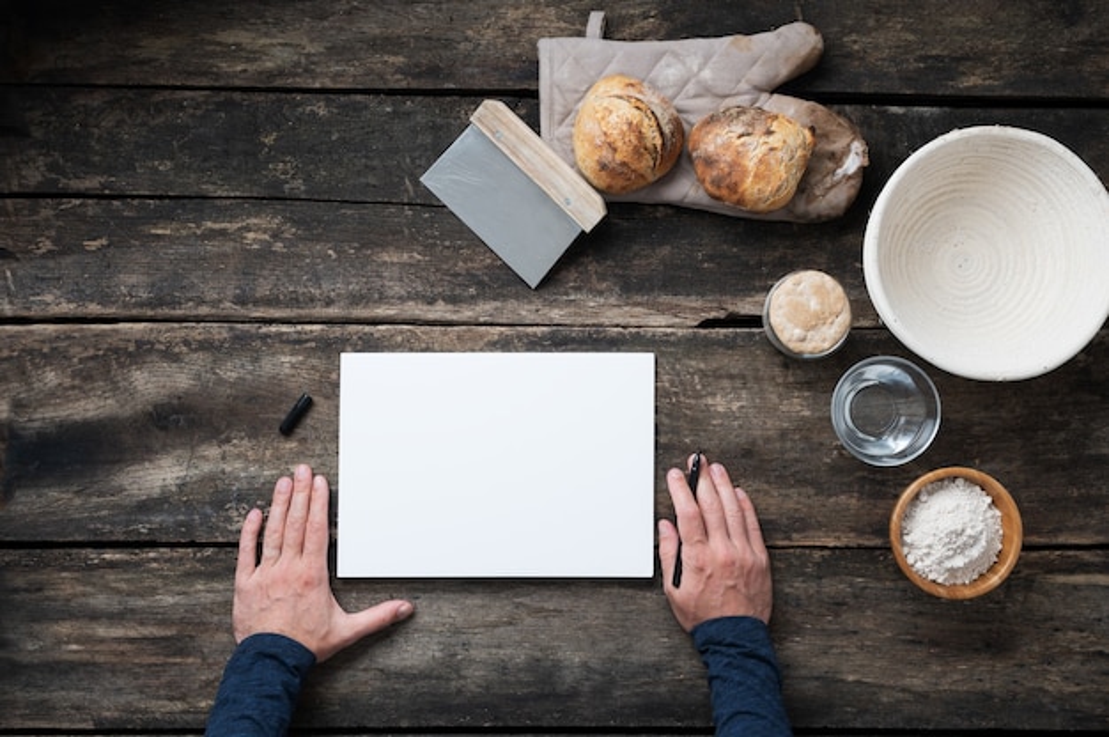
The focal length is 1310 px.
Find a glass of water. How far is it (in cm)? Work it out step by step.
Location: (886, 411)
Edge pixels: (863, 362), (907, 461)
Span in the image = √((907 - 863)² + (461 - 362)²) = 108 px
True span ≈ 10.1 cm
Distance = focal length · true span / span in the image = 1310 · 10.1 / 108 = 122.5 cm
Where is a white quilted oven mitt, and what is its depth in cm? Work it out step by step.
Location: (705, 94)
Edge pixels: (539, 59), (865, 151)
Span in the image = √((865 - 539)² + (151 - 59)²) = 339 px
True span ≈ 31.2 cm
Distance = focal length · true span / span in the image = 1310 · 31.2 / 339 = 120.6 cm
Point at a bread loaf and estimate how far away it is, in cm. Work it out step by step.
Location: (750, 156)
Edge pixels: (690, 147), (806, 165)
Span in the image = √((806 - 690)² + (165 - 147)²) = 117 px
True span ≈ 10.4 cm
Distance = focal length · true span / span in the image = 1310 · 10.4 / 117 = 116.4 cm
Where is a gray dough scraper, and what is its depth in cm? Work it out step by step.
Location: (514, 192)
Edge pixels: (459, 137), (567, 247)
Span in the image = √((567 - 459)² + (247 - 137)²) = 154 px
True span ≈ 14.2 cm
Distance = focal length · true span / span in the image = 1310 · 14.2 / 154 = 120.8 cm
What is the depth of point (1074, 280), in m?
1.159
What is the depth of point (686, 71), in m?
1.208
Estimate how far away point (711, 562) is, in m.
1.202
